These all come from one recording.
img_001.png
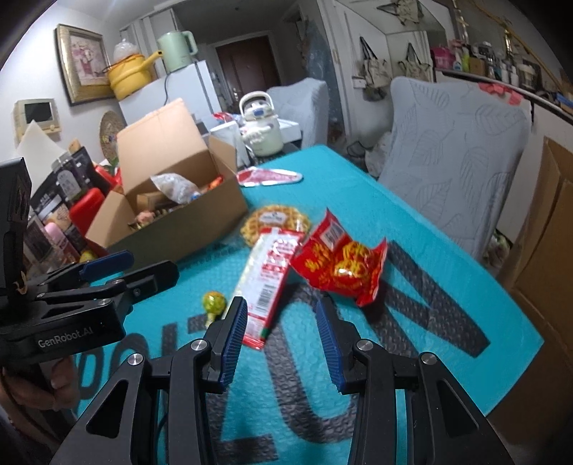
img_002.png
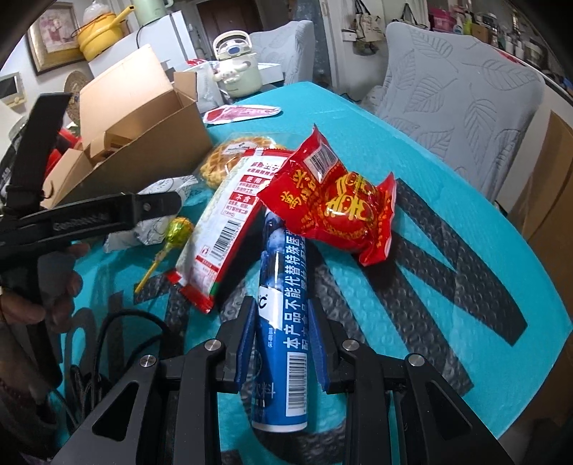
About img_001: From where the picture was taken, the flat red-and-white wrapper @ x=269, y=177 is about 436 millimeters away.
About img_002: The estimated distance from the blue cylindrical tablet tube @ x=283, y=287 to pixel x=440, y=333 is 99 millimeters.
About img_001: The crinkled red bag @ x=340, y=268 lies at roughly 199 millimeters from the camera.
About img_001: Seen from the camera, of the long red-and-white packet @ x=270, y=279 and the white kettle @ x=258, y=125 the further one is the white kettle.
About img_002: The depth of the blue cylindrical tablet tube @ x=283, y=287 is 106 millimeters.
